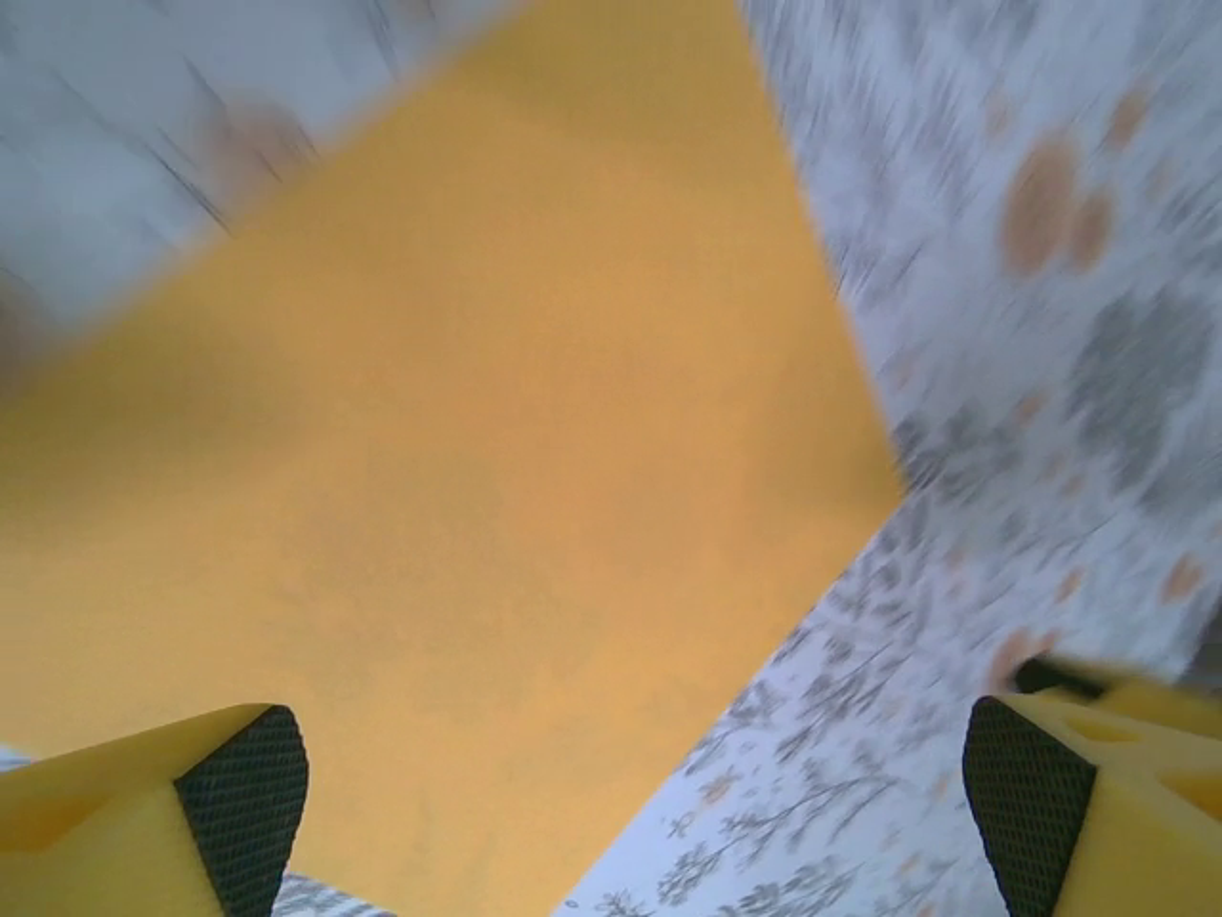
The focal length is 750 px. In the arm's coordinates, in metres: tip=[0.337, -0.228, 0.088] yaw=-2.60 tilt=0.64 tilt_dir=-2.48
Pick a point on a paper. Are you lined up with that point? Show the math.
Paper: pixel (489, 453)
Going straight down, the gripper lands at: (408, 525)
Gap right in the picture ~ 0.018 m
Gap up in the picture ~ 0.011 m
Picture right, in the arm's axes = (cos(yaw), sin(yaw)) = (cos(-2.60), sin(-2.60)) = (-0.857, -0.516)
Picture up, in the arm's axes = (-sin(yaw), cos(yaw)) = (0.516, -0.857)
Move = gap right * picture right + gap up * picture up = 0.018 * (-0.857, -0.516) + 0.011 * (0.516, -0.857) = (-0.010, -0.019) m
Target = tip + move = (0.337, -0.228) + (-0.010, -0.019) = (0.327, -0.247) m
Distance to move = sqrt((-0.010)**2 + (-0.019)**2) = 0.021 m
Lined up (within 0.02 m)? 0.021 >= 0.02, so no
